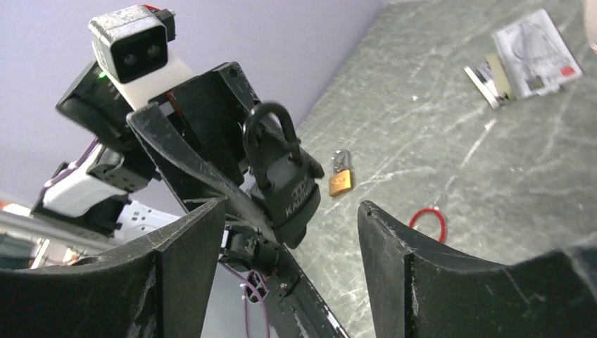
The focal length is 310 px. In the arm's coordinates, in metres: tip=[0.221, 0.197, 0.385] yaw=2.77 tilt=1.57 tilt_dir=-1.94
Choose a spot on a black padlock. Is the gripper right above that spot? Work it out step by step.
Black padlock: pixel (284, 190)
Spot straight below the gripper: (513, 333)
Offset right in the picture ~ -0.037 m
Offset up in the picture ~ 0.042 m
Picture right, in the arm's axes = (cos(yaw), sin(yaw)) = (cos(2.77), sin(2.77)) = (-0.932, 0.363)
Picture up, in the arm's axes = (-sin(yaw), cos(yaw)) = (-0.363, -0.932)
Move = offset right * picture right + offset up * picture up = -0.037 * (-0.932, 0.363) + 0.042 * (-0.363, -0.932) = (0.019, -0.053) m
New position = tip + move = (0.221, 0.197) + (0.019, -0.053) = (0.240, 0.144) m
Length of the move = sqrt(0.019**2 + (-0.053)**2) = 0.056 m
Lined up (within 0.02 m)? 0.056 >= 0.02, so no
